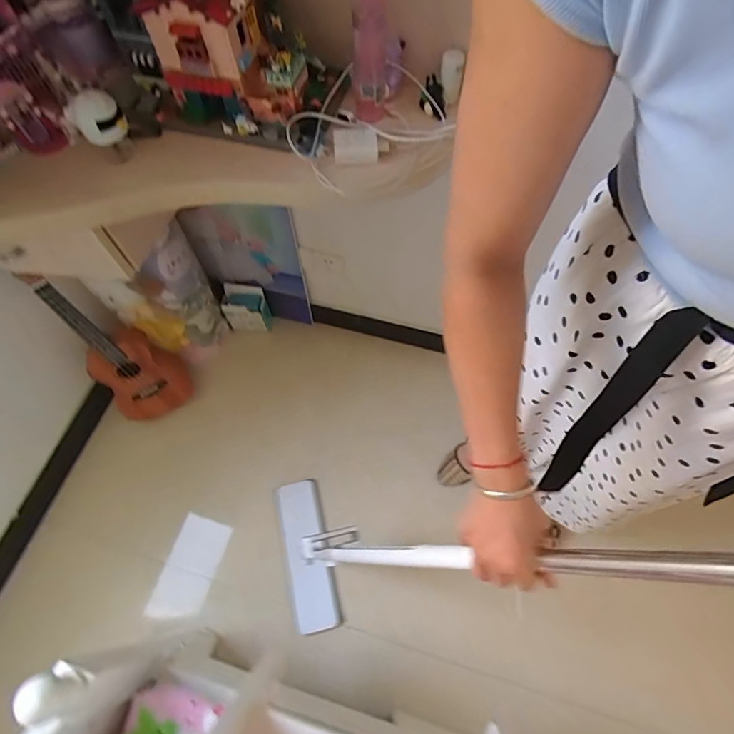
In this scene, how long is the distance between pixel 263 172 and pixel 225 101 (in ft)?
0.354

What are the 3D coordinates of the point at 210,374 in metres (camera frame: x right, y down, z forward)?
(-0.485, 0.022, 1.384)

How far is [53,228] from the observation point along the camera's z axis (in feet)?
2.015

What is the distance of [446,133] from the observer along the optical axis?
616 mm

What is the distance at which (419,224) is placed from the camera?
1.120 m

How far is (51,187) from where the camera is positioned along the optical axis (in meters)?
0.611

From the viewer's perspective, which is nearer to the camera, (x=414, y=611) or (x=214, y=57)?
(x=214, y=57)

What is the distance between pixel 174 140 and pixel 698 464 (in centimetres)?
79.7

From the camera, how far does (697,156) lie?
0.665 ft

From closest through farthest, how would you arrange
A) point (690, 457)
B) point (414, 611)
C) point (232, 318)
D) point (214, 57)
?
point (690, 457) < point (214, 57) < point (414, 611) < point (232, 318)

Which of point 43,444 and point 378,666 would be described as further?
point 43,444

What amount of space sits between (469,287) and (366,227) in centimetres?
79.2

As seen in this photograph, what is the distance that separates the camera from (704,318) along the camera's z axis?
13.48 inches

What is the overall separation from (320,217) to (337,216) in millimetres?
42

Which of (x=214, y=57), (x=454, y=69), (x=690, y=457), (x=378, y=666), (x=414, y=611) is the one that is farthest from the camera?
(x=414, y=611)

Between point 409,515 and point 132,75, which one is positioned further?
point 409,515

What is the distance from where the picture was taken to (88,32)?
65.0cm

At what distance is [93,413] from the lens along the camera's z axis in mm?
1214

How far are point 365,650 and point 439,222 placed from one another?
3.390ft

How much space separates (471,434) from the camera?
1.358 feet

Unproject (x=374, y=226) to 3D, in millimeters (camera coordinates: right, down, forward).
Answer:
(17, -343, 1100)

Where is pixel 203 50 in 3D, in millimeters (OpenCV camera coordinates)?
(-200, -388, 554)

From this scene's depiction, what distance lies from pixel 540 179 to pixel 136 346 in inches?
42.82
